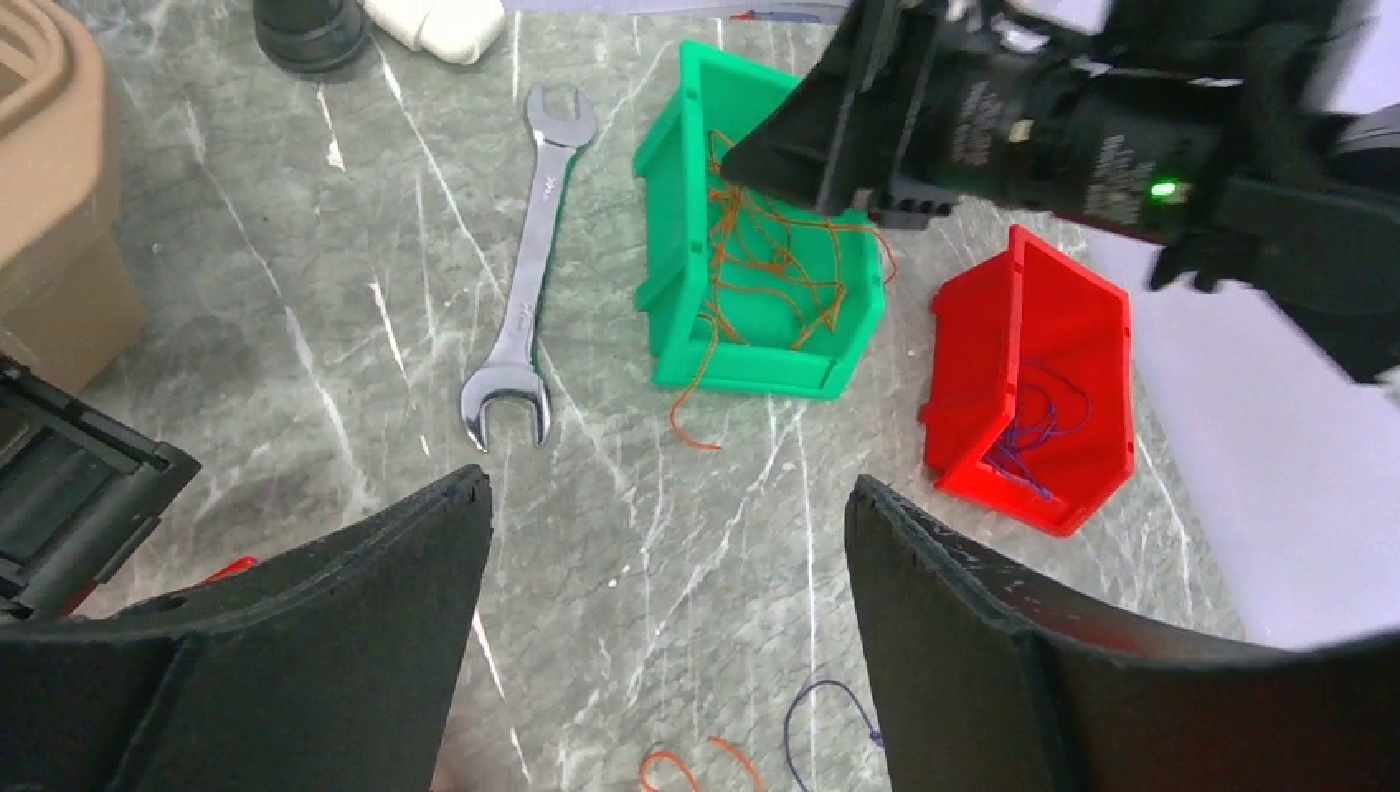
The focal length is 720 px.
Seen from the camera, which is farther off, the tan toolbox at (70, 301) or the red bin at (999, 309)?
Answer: The red bin is further away.
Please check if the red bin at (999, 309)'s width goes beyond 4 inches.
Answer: yes
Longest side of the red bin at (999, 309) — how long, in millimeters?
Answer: Roughly 197 millimeters at its longest.
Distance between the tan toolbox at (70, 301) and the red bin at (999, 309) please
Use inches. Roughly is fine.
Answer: Just about 18 inches.
